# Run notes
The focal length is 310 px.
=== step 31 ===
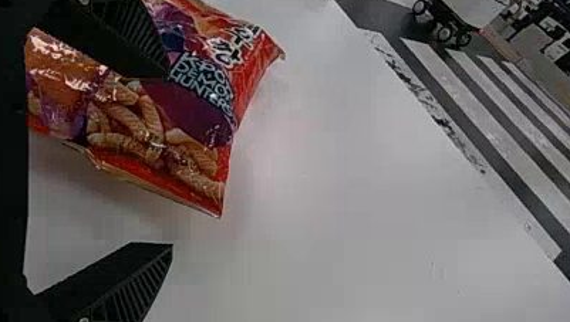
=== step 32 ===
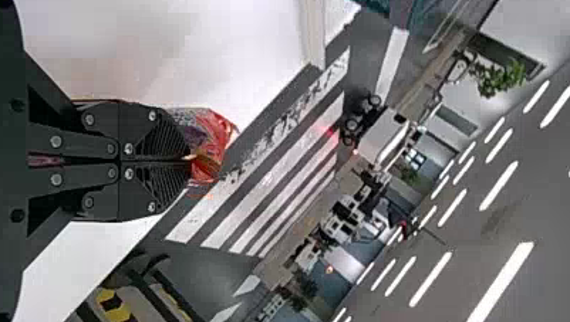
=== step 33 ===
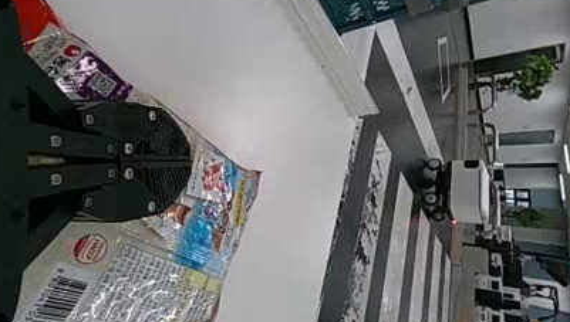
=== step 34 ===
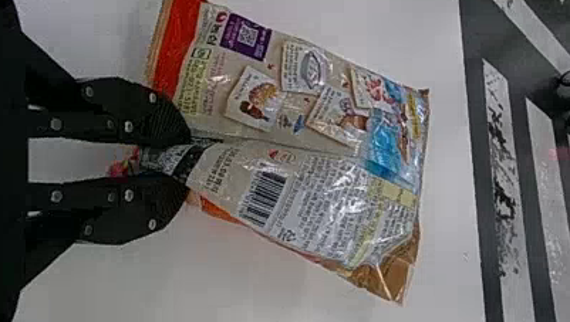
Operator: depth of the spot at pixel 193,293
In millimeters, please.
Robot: approx. 200 millimeters
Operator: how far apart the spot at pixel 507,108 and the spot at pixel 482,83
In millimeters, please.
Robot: approx. 364 millimeters
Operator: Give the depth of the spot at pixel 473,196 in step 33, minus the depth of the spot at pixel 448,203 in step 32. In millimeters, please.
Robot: -5413 millimeters
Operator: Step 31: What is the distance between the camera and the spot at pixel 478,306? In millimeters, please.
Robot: approx. 288 millimeters
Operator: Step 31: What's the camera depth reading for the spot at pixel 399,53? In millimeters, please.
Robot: approx. 2876 millimeters
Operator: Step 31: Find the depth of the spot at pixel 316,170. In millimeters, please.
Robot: approx. 296 millimeters
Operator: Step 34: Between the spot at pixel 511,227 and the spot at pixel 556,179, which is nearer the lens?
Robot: the spot at pixel 511,227
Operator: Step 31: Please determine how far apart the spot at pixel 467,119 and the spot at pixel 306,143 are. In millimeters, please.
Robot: approx. 2821 millimeters
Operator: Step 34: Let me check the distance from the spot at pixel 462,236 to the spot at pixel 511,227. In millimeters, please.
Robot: approx. 2163 millimeters
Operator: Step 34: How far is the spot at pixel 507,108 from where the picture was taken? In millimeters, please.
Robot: approx. 2460 millimeters
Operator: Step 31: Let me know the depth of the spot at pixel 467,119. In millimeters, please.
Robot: approx. 2644 millimeters
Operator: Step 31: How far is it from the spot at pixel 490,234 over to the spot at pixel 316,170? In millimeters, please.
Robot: approx. 240 millimeters
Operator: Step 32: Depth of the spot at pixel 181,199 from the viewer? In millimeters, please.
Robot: approx. 2171 millimeters
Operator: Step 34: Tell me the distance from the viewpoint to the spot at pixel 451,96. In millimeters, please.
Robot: approx. 440 millimeters
